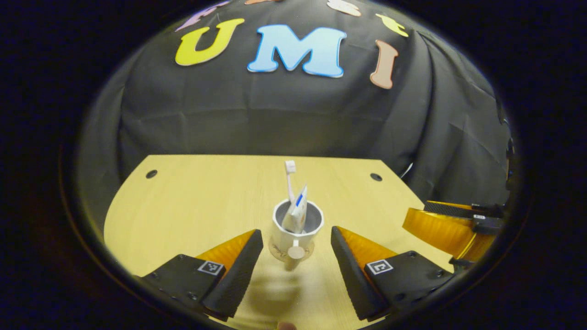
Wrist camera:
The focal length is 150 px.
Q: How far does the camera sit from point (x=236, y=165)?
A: Approximately 17.2 inches
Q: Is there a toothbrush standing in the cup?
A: Yes, there is.
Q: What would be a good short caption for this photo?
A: Gripper reaching toward a cup on a table
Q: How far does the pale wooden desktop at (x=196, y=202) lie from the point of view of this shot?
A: Approximately 11.1 inches
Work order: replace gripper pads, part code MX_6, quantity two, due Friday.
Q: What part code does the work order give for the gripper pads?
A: The part code for the gripper pads is MX_6.
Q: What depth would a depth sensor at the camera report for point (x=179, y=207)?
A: Approximately 10.0 inches
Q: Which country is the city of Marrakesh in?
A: Morocco
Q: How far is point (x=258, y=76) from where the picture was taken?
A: Approximately 16.6 inches
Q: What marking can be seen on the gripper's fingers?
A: Each finger has a small square black-and-white tag on it.
